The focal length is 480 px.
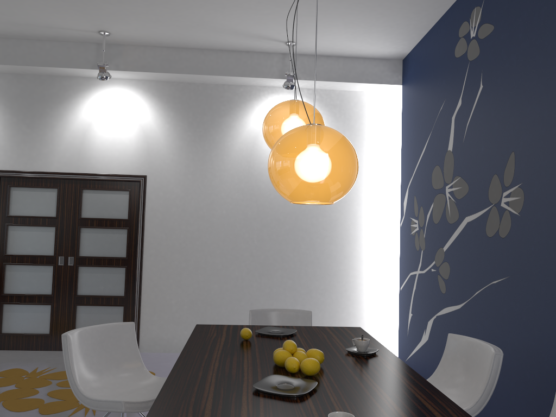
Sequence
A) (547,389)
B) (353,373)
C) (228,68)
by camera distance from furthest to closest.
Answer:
(228,68)
(547,389)
(353,373)

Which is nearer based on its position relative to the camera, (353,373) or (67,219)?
(353,373)

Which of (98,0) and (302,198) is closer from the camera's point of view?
(302,198)

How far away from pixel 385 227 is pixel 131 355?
3621 millimetres

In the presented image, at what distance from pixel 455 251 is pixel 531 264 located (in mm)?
1083

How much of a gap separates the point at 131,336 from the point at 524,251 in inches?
102

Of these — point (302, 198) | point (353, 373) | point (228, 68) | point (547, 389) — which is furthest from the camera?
point (228, 68)

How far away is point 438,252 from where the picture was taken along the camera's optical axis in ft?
14.5

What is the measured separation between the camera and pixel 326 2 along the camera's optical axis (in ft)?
14.2

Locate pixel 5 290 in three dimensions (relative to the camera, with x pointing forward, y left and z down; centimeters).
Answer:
(554, 313, 95)

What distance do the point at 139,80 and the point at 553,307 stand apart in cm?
487

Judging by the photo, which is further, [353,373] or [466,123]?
[466,123]

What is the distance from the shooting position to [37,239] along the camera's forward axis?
5.60 meters

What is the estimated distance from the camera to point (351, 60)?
221 inches

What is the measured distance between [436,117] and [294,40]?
1.75 m

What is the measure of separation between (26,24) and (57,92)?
2.88ft

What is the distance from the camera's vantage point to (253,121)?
5806 millimetres

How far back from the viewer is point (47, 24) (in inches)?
195

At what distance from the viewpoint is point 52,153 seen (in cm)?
563

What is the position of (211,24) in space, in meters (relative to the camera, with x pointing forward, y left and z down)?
(4.86, 0.67, -1.85)

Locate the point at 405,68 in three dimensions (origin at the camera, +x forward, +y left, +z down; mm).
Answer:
(5554, -1469, -1619)

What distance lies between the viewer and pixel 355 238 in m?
5.81

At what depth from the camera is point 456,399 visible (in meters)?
2.77
